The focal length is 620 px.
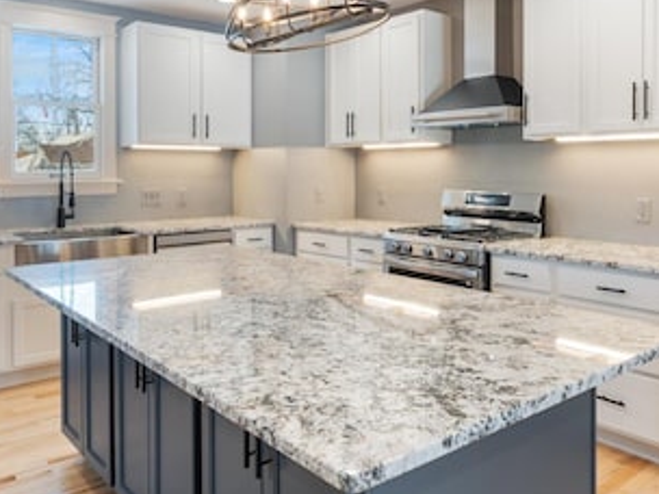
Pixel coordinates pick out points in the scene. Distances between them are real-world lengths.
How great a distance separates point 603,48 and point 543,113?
0.47 meters

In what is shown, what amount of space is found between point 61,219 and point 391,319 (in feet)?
10.5

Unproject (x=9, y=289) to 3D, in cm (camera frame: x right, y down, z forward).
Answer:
(-192, 24, 374)

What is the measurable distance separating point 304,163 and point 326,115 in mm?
426

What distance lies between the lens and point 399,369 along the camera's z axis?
1.41 meters

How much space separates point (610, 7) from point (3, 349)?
12.8 feet

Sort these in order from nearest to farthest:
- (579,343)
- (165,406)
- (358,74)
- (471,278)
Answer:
(579,343)
(165,406)
(471,278)
(358,74)

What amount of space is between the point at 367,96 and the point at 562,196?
156cm

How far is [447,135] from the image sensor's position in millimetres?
4240

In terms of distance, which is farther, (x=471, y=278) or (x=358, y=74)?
(x=358, y=74)

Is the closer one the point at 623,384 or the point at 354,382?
the point at 354,382

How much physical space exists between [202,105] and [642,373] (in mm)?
3398

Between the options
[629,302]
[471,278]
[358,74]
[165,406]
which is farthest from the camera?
[358,74]

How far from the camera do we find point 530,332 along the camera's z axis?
5.55 ft

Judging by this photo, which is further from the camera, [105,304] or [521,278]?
[521,278]

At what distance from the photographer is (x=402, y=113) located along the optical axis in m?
4.23

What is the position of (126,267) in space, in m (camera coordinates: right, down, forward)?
(-0.87, 0.08, 2.66)

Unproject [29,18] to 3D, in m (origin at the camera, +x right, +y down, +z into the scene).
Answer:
(-2.02, -1.55, 3.97)

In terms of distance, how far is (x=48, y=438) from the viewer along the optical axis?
3.19 metres

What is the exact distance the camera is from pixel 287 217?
15.6 feet

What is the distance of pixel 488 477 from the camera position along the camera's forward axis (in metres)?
1.45

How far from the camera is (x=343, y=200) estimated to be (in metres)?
5.02

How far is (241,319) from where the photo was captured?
1.85 m
